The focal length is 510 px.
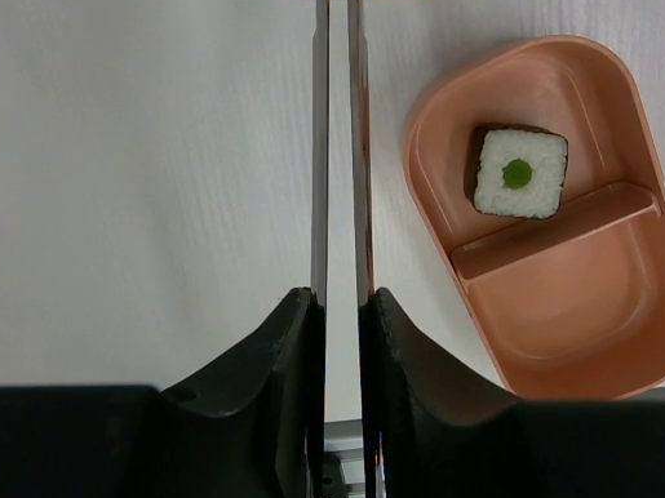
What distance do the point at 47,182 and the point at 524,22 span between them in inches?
10.22

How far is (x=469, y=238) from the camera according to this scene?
10.57 inches

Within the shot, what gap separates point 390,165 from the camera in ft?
0.860

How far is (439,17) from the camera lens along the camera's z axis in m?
0.233

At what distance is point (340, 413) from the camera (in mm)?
327

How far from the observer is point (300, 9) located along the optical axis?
9.22 inches

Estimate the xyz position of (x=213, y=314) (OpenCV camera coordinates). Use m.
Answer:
(-0.071, 0.039, 0.302)

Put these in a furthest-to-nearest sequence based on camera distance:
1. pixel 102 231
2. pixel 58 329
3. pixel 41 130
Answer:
pixel 58 329 → pixel 102 231 → pixel 41 130

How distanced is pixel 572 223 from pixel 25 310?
1.031ft

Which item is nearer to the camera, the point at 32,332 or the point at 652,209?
the point at 652,209

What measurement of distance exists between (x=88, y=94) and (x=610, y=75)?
247 millimetres

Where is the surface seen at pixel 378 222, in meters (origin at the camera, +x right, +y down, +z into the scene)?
(0.025, -0.014, 0.275)

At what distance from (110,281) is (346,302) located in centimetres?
13.9

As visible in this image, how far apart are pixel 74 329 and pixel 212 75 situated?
180mm

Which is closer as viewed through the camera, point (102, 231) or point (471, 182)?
point (471, 182)

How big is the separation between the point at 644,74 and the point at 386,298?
0.199m

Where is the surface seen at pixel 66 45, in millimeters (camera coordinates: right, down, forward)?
(-131, -100, 245)

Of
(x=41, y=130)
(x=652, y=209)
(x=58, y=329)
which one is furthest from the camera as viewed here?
(x=58, y=329)

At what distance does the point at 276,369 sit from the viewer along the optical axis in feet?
0.298

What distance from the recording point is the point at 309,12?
23.4cm

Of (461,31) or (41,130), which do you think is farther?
(41,130)

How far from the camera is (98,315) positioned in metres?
0.306

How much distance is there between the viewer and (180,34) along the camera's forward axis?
24.1cm
